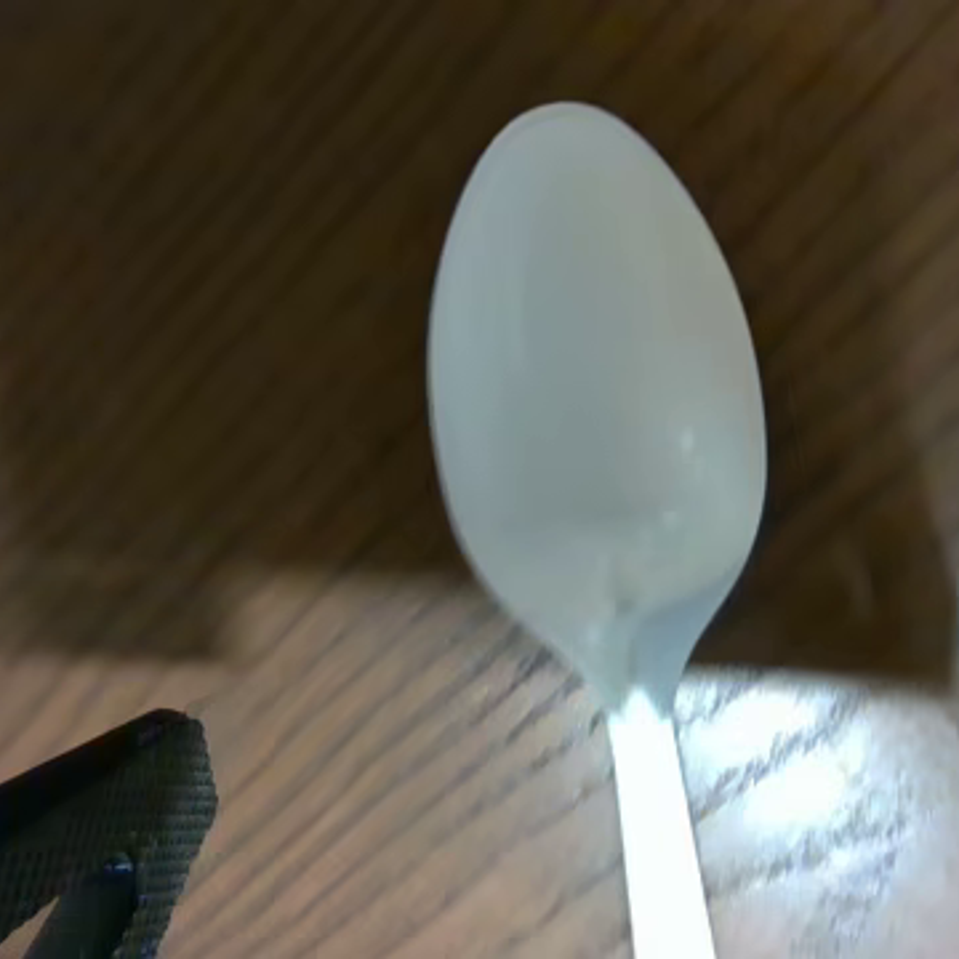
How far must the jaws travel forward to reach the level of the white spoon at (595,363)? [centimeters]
2.3

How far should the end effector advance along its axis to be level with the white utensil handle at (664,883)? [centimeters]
1.2

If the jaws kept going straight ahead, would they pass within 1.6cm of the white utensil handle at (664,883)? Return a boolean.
false

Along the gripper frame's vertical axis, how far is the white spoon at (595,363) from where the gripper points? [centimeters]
up: 4.2

